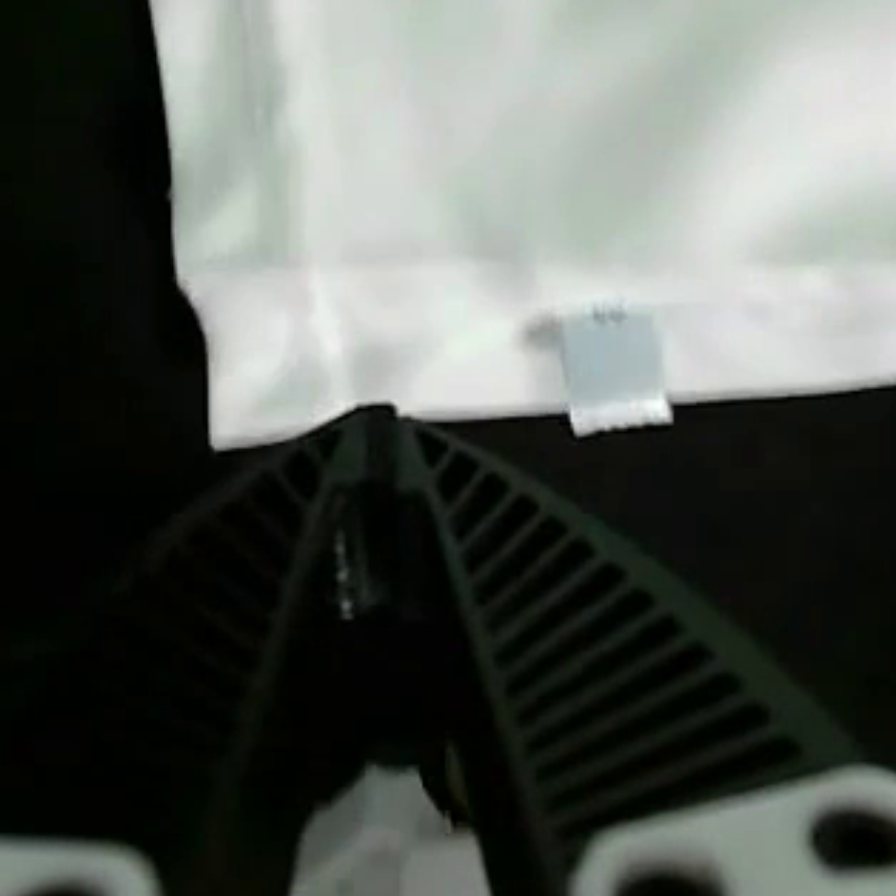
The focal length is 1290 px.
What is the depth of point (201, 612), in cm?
9.9
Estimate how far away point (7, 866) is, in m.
0.072
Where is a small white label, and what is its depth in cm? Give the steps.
Location: (617, 372)
Endpoints: (605, 305), (622, 427)
Size in pixels = √((622 - 605)² + (427 - 305)²) = 123 px
True size ≈ 1.8 cm
Depth = focal length × true size / size in pixels = 1290 × 1.8 / 123 = 18.9 cm
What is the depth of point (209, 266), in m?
0.171
